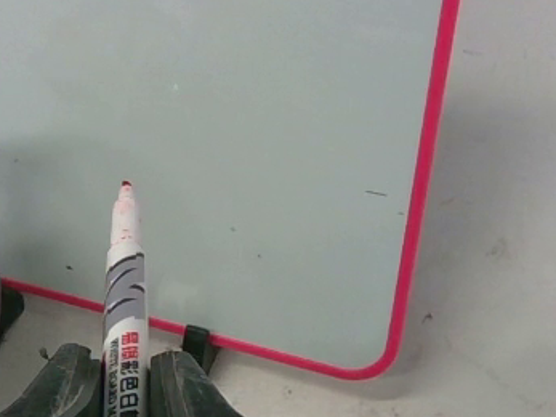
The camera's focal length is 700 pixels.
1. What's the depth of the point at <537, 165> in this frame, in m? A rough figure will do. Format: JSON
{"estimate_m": 0.43}
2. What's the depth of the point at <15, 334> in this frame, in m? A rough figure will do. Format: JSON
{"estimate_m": 0.42}
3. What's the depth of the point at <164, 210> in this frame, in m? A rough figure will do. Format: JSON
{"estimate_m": 0.35}
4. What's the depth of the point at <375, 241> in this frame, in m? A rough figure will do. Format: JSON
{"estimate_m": 0.31}
